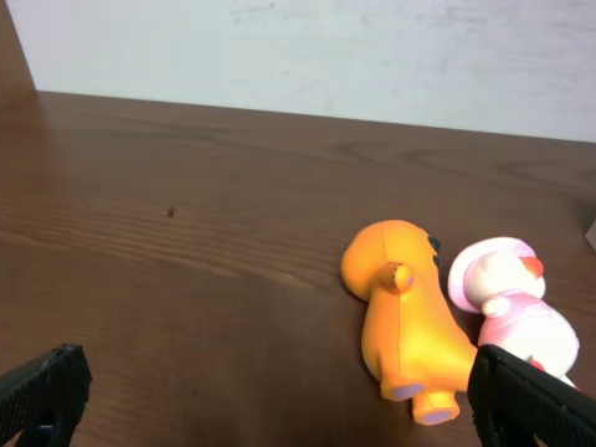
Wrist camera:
Operator: Which one's nearer, pixel 573,220 or pixel 333,77?
Robot: pixel 573,220
Operator: What's the z-distance of pixel 137,128 from the camera? (in mm)
Robot: 549 millimetres
Operator: Find out if pixel 524,248 is farther than 500 millimetres from the camera
Robot: no
Operator: Which one is less deep in the scene, pixel 319,216 or pixel 313,419?
Robot: pixel 313,419
Operator: Next, the distance between pixel 333,77 and pixel 137,128. (in mm)
Robot: 284 millimetres
Operator: Say the depth of pixel 508,201. (in mm)
Robot: 444 millimetres
Operator: How far apart, point to point, are pixel 573,220 and pixel 313,419? (in mm)
Robot: 345 millimetres
Operator: In the actual world, pixel 319,216 is how far from pixel 524,248? (in mm)
Robot: 179 millimetres
